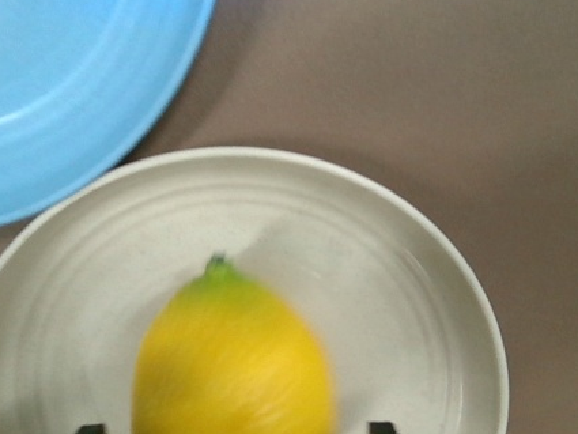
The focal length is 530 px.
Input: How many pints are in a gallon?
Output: Eight pints
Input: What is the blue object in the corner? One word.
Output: Plate
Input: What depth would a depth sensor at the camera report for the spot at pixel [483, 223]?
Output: The spot at pixel [483, 223] sits about 20.0 cm away.
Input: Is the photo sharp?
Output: No, it's somewhat blurry.
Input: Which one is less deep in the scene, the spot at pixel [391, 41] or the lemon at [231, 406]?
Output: The lemon at [231, 406] is nearer the lens.
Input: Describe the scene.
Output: A yellow fruit with a green tip sits on an off-white plate. Part of a blue plate shows in the upper left, and both are on a brownish surface. Two dark gripper tips are visible at the bottom edge.
